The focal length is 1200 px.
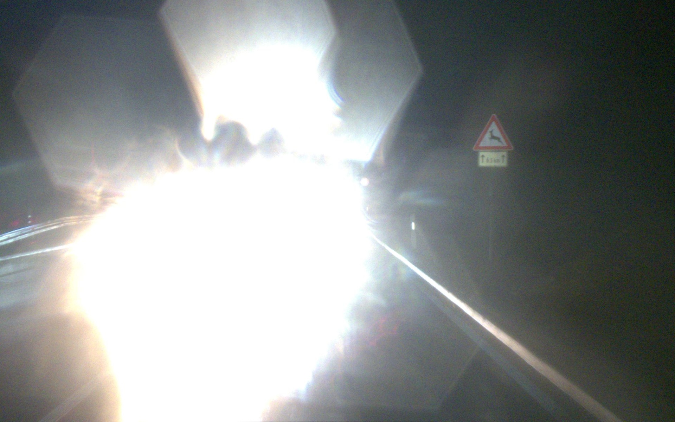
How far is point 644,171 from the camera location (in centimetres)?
2199

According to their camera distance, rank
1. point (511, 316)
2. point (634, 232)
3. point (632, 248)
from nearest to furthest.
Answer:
point (511, 316) → point (632, 248) → point (634, 232)

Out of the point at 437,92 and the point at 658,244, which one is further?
the point at 437,92

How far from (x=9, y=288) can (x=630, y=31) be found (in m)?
11.4

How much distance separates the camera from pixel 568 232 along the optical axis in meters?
23.8

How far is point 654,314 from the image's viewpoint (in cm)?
1401

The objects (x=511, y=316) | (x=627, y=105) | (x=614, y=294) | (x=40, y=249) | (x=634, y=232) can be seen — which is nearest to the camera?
(x=511, y=316)

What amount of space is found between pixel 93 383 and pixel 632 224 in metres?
12.5

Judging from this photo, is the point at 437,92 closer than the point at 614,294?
No

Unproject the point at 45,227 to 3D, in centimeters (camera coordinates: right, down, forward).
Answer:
(-835, 58, 3473)

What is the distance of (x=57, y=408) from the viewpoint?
326 inches

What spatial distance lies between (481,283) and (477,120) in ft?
15.5

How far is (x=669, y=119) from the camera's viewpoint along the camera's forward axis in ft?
61.3

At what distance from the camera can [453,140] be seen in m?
24.4

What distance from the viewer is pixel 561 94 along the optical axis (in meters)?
29.6

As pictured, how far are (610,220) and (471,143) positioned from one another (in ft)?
11.2

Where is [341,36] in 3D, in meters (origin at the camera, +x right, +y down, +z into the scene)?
(0.21, -6.12, 43.61)

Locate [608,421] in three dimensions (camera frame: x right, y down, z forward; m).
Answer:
(1.89, 1.47, 8.31)

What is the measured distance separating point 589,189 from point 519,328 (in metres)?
13.1

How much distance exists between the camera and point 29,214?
3451 cm

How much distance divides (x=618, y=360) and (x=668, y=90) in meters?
7.72

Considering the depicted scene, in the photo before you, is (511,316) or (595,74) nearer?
(511,316)

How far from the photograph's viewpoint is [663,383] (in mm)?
10841
